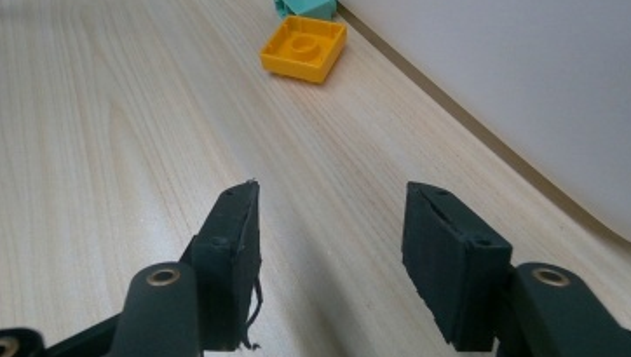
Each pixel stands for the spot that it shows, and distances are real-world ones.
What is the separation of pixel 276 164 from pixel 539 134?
9.5cm

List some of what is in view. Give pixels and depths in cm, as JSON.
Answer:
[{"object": "counter", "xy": [103, 134], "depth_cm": 17.8}, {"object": "orange-yellow square brick", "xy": [304, 47], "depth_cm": 18.8}]

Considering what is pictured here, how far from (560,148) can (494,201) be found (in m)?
0.029

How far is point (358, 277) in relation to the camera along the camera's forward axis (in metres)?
0.130

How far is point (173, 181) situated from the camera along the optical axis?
159 millimetres

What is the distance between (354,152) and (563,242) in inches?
3.16

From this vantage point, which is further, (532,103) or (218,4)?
(218,4)

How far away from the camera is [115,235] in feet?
0.484

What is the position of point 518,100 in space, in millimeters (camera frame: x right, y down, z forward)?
(65, -25, 125)

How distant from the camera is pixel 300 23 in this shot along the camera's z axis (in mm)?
189

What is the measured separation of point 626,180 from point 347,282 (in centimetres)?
8.5

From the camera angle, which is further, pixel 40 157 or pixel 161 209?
pixel 40 157

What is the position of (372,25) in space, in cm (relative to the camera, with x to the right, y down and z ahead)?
(2.6, -7.2, 18.1)

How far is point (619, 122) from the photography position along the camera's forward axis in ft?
0.326

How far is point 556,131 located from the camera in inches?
4.66

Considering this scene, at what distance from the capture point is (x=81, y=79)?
0.203 metres

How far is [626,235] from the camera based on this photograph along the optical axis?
0.119 m

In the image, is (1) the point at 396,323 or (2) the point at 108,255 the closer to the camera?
(1) the point at 396,323
